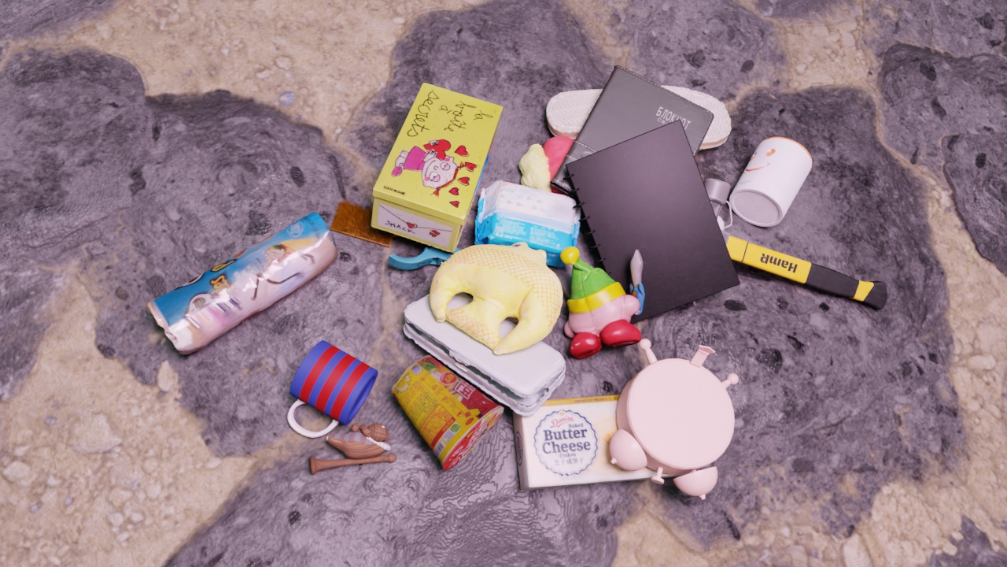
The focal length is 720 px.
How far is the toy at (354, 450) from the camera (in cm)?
85.8
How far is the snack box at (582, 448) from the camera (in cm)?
89.4
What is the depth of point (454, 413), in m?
0.816
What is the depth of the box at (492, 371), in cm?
89.5
